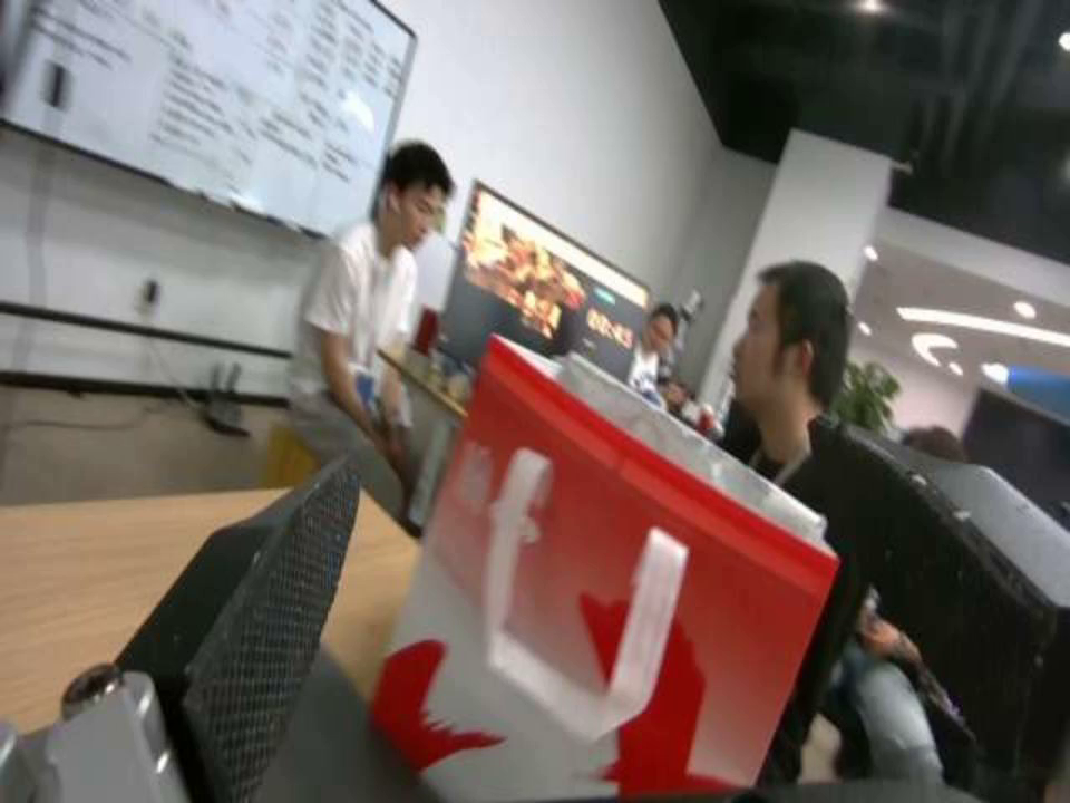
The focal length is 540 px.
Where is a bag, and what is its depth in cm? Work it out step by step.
Position in the image: (608, 622)
Edges: (423, 552), (793, 676)
Size in the image = √((793 - 423)² + (676 - 552)²) = 390 px
True size ≈ 29.2 cm
Distance = focal length × true size / size in the image = 540 × 29.2 / 390 = 40.4 cm
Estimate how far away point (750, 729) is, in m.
0.349
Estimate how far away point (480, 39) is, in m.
3.035
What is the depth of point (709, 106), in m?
5.334
